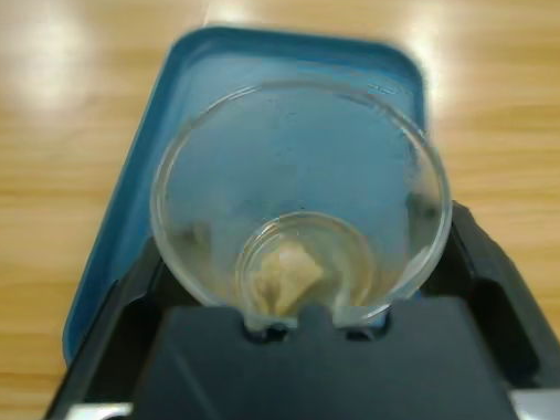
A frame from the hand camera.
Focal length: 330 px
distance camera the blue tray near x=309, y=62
23.7 centimetres

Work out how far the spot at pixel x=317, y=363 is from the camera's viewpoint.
4.8 centimetres

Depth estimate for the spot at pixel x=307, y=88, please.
10.4 centimetres

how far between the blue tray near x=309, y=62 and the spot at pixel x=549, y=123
16.6 centimetres

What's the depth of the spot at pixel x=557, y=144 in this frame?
20.2 centimetres

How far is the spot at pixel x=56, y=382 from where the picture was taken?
15.4 centimetres

